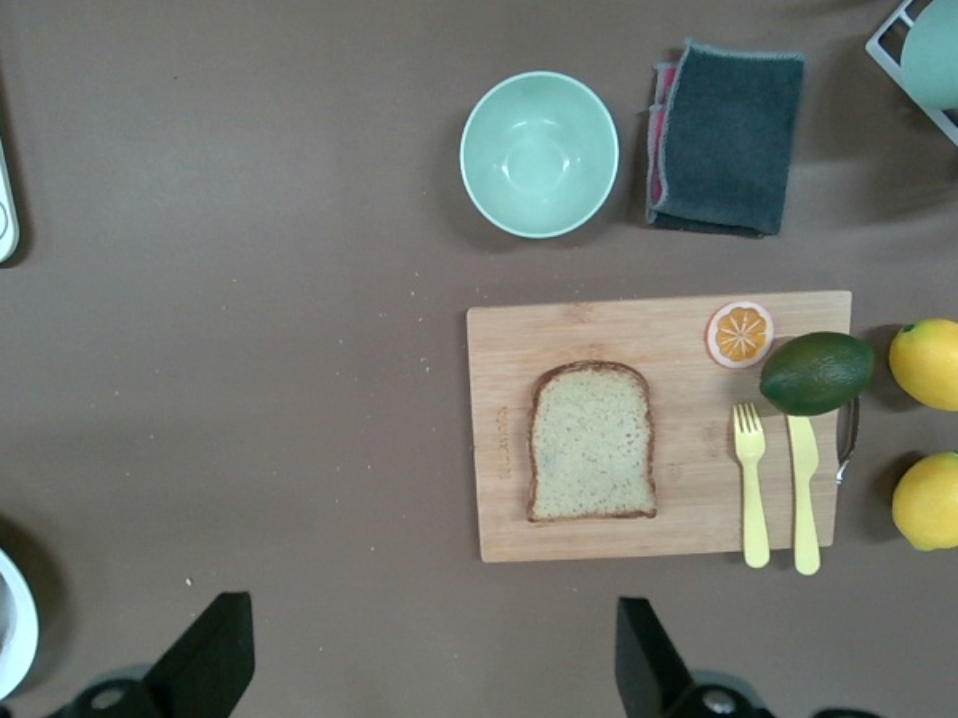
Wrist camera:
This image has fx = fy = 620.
How much further along its pointing direction must the tool tip go to reach the level of the slice?
A) 0.386 m
B) 0.818 m
=> A) 0.386 m
do i go right to grab the slice?
A) Yes
B) No
=> A) Yes
